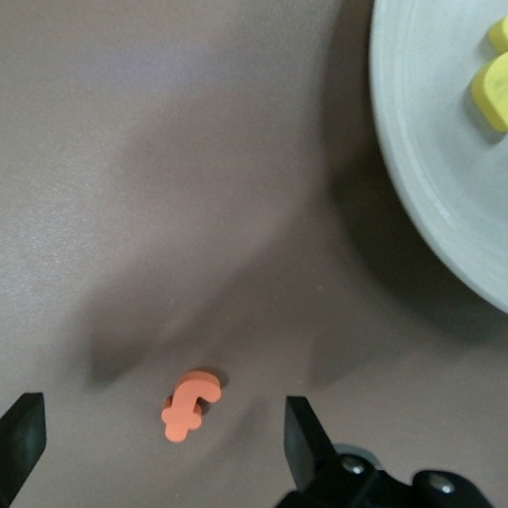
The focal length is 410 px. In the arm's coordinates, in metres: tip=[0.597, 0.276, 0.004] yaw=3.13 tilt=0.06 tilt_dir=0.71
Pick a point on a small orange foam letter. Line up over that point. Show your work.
Small orange foam letter: at (182, 413)
Where the gripper would land: (169, 400)
Offset right in the picture ~ 0.006 m
Offset up in the picture ~ -0.006 m
Picture right, in the arm's axes = (cos(yaw), sin(yaw)) = (cos(3.13), sin(3.13)) = (-1.000, 0.012)
Picture up, in the arm's axes = (-sin(yaw), cos(yaw)) = (-0.012, -1.000)
Move = offset right * picture right + offset up * picture up = 0.006 * (-1.000, 0.012) + (-0.006) * (-0.012, -1.000) = (-0.006, 0.006) m
New position = tip + move = (0.597, 0.276) + (-0.006, 0.006) = (0.591, 0.282) m
Length of the move = sqrt((-0.006)**2 + 0.006**2) = 0.008 m
Already lined up (within 0.02 m)? 0.008 < 0.02, so yes
